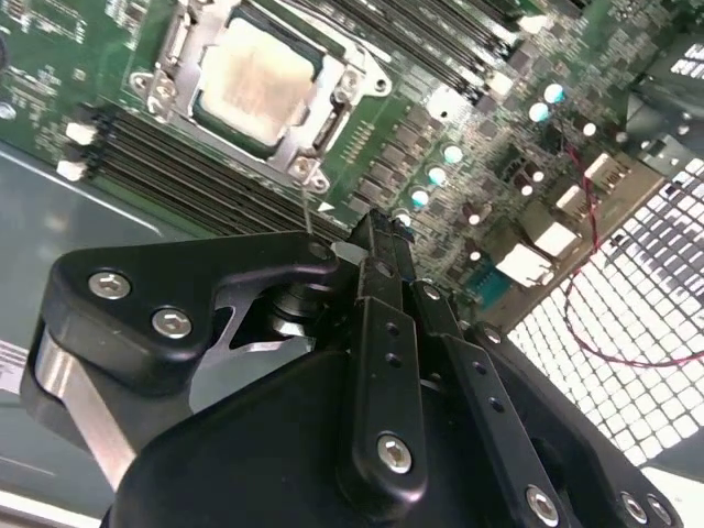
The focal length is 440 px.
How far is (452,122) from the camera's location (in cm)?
20.3

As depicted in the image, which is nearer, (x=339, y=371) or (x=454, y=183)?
(x=339, y=371)

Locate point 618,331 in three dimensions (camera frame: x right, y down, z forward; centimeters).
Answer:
(10.3, 2.7, 16.6)

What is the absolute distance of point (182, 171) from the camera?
0.217 m

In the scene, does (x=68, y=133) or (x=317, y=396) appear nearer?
(x=317, y=396)

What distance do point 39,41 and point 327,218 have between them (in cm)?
15.1

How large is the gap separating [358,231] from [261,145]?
0.270ft

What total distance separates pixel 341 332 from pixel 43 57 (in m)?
0.195

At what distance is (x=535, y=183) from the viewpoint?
0.703ft

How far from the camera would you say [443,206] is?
0.739 feet

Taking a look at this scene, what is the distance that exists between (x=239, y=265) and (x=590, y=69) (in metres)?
0.182

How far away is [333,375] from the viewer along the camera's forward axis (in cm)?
8.1

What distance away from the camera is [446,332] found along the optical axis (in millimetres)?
105

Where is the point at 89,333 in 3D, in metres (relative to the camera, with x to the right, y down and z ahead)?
(-0.039, 0.011, 0.065)

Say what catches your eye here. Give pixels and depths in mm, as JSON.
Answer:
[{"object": "thin metal rod", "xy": [306, 208], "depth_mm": 226}, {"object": "silver cpu cover", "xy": [354, 87], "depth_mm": 192}]

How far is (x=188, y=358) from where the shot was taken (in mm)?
67

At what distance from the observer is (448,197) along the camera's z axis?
0.731 feet

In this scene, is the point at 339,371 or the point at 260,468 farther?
the point at 339,371
